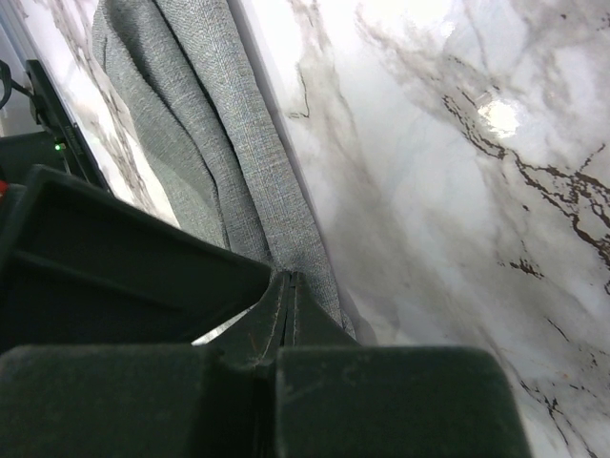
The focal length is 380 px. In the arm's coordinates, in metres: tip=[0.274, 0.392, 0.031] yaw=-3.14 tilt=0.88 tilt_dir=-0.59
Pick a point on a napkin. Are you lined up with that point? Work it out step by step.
Napkin: pixel (192, 125)
Going straight down, the gripper lands at: (292, 280)
Error right in the picture ≈ -0.057 m
Error up in the picture ≈ 0.054 m
Picture right, in the arm's axes = (cos(yaw), sin(yaw)) = (cos(-3.14), sin(-3.14)) = (-1.000, -0.002)
Picture up, in the arm's axes = (-sin(yaw), cos(yaw)) = (0.002, -1.000)
Move = error right × picture right + error up × picture up = -0.057 × (-1.000, -0.002) + 0.054 × (0.002, -1.000) = (0.057, -0.054) m
Target = tip + move = (0.274, 0.392) + (0.057, -0.054) = (0.331, 0.338) m
Distance to move = √(0.057² + (-0.054)²) = 0.079 m
Lined up (within 0.02 m)? 0.079 ≥ 0.02, so no
